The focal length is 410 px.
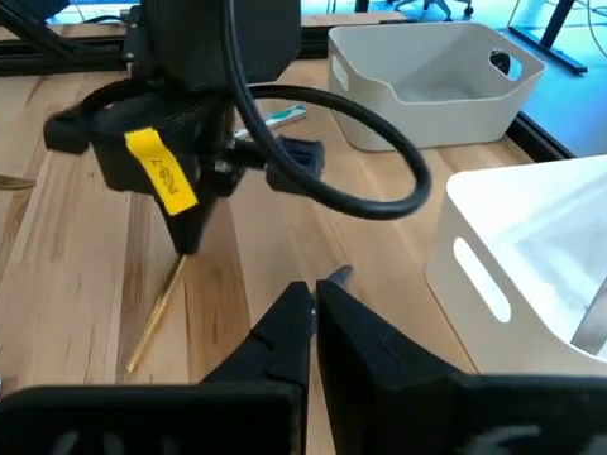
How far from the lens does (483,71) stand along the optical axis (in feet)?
1.65

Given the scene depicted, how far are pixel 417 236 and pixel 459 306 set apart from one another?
8.9 cm

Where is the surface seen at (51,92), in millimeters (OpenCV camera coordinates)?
(-312, -167, 485)

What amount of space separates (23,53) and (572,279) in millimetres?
664

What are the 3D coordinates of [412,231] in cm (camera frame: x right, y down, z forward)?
(9.2, 0.4, 35.8)

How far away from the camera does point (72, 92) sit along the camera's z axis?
48.8cm

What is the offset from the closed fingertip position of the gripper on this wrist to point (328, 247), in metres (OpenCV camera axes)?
(0.017, -0.003, 0.229)

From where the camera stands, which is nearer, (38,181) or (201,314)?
(201,314)

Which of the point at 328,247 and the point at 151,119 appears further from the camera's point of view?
the point at 328,247

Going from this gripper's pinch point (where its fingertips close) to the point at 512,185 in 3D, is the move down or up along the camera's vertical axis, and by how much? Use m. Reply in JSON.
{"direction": "up", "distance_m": 0.049}

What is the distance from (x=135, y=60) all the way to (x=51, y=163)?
0.22m

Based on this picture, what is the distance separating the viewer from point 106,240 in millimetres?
323

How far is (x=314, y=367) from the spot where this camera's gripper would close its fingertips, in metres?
0.17

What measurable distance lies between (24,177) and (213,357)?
0.27 metres

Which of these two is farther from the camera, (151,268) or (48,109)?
(48,109)

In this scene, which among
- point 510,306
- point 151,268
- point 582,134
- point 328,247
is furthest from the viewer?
point 582,134

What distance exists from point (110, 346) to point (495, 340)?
0.24 m

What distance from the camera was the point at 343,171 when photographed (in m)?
0.41

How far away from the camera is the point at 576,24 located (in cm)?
323.9

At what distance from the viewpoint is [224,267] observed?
31.5cm

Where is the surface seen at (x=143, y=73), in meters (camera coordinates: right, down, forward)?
(-0.090, -0.086, 0.225)

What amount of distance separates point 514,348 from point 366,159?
246mm

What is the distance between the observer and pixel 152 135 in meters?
0.20

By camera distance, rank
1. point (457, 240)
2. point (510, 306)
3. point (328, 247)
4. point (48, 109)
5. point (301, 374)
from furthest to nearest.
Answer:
point (48, 109) → point (328, 247) → point (457, 240) → point (510, 306) → point (301, 374)

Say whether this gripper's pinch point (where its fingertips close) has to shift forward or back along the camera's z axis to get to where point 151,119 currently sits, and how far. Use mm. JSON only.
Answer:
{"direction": "forward", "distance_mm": 100}

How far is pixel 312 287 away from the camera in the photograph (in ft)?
0.97

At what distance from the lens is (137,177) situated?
0.21 m
